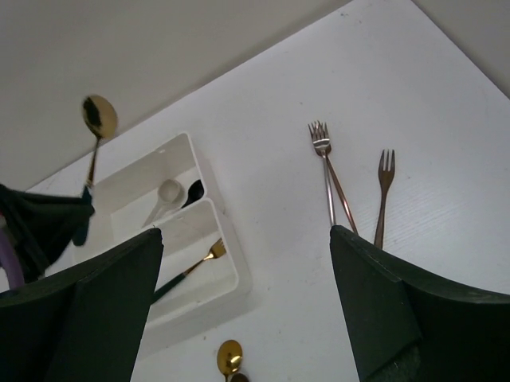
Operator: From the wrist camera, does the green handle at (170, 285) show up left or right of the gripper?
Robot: Left
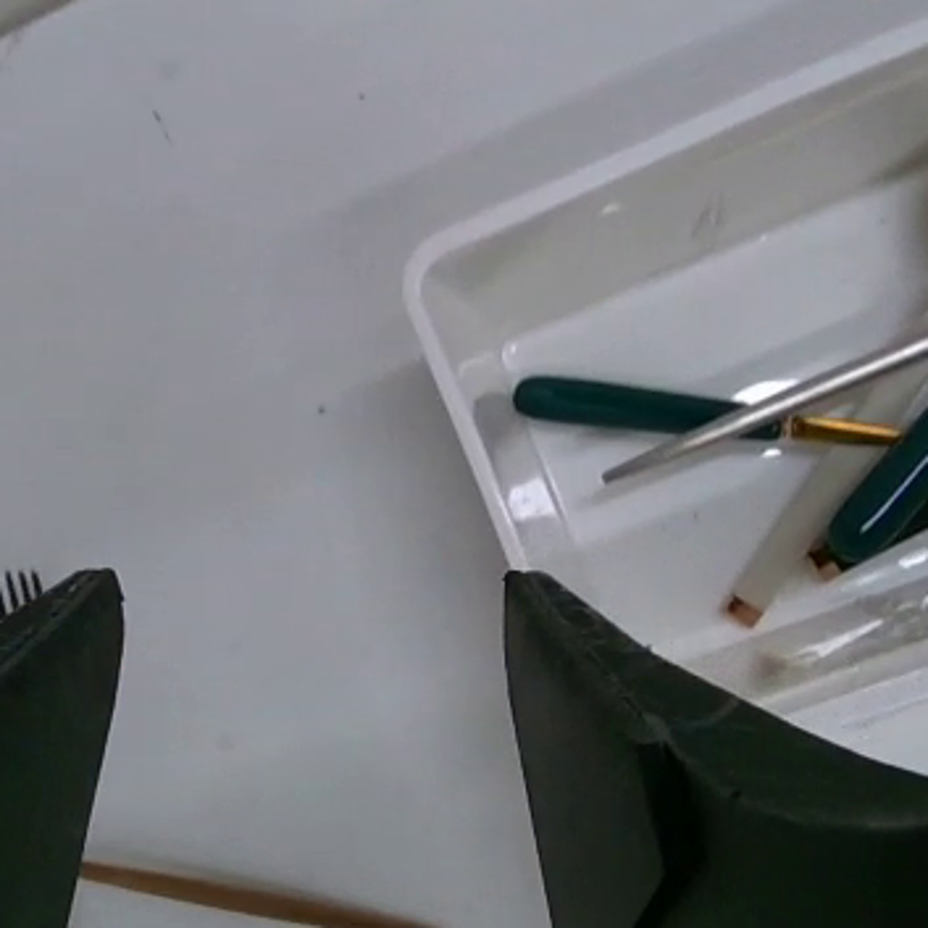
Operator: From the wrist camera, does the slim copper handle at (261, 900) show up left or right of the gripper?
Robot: Left
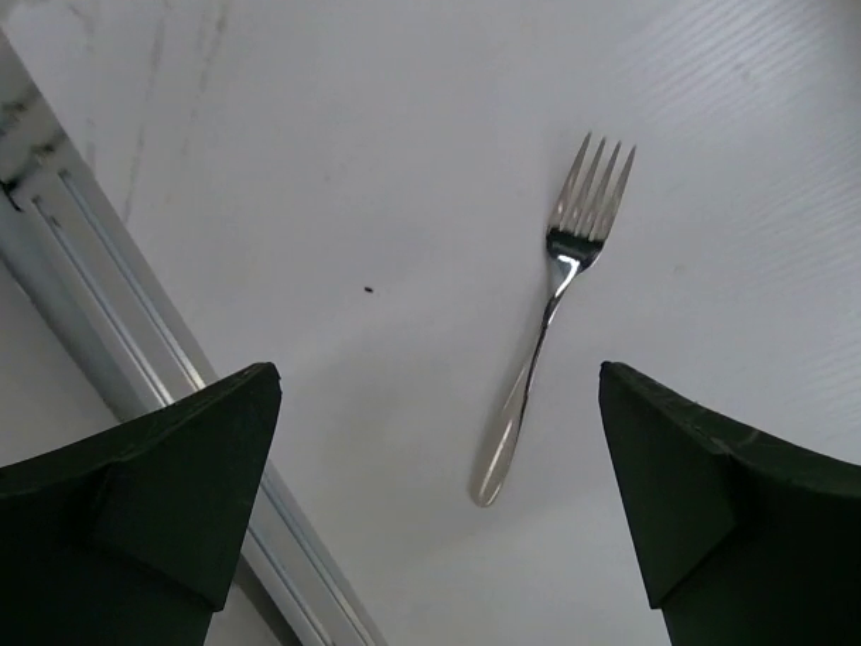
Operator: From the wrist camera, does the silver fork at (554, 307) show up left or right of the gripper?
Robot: Right
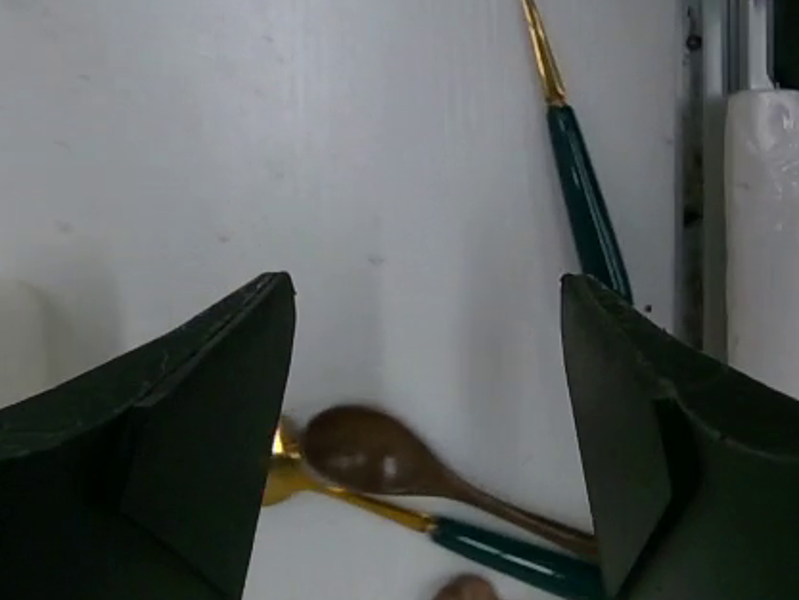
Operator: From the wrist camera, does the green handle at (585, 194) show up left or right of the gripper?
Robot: Right
